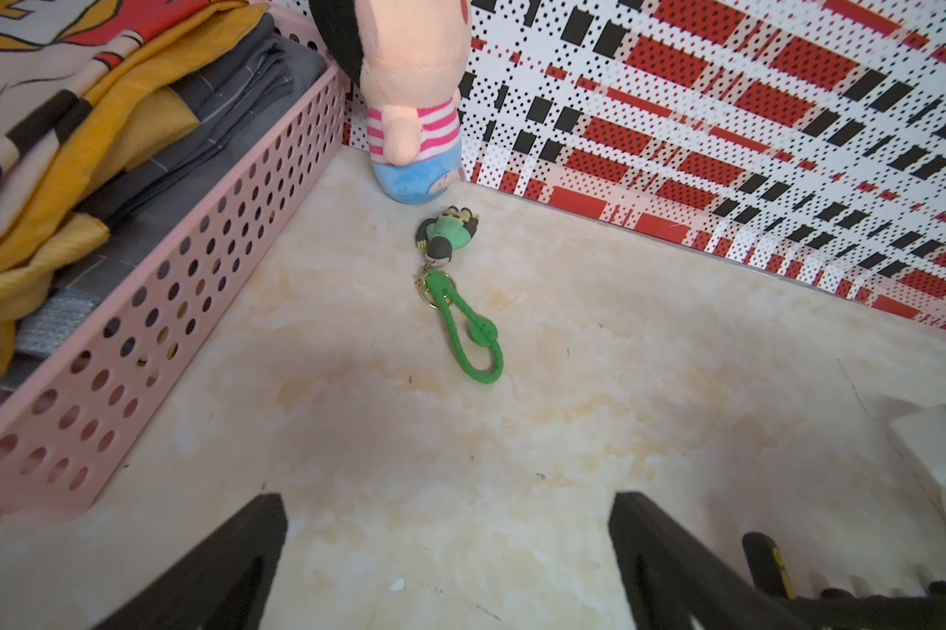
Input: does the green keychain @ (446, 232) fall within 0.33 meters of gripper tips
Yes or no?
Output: yes
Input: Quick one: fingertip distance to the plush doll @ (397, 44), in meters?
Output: 0.232 meters
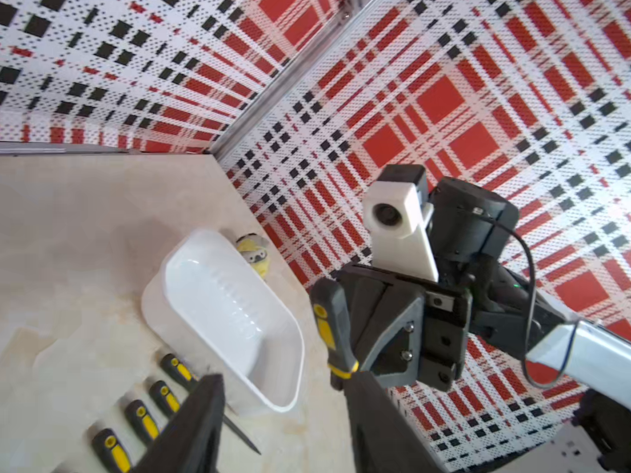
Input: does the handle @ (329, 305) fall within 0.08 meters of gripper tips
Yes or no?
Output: yes
